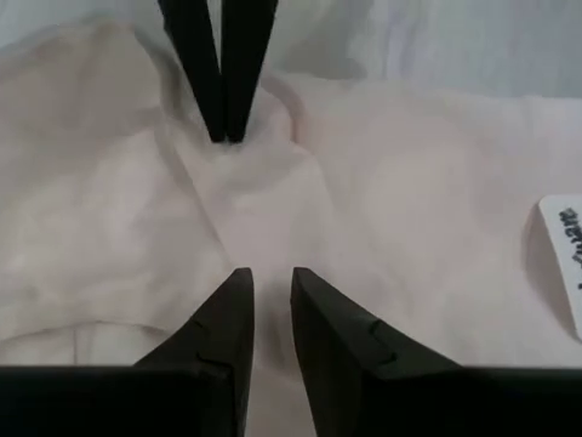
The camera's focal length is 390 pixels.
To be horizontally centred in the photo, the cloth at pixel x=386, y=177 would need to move left.
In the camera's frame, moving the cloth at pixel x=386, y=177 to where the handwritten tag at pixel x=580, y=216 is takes 61 mm to the right, 14 mm down and 12 mm back.
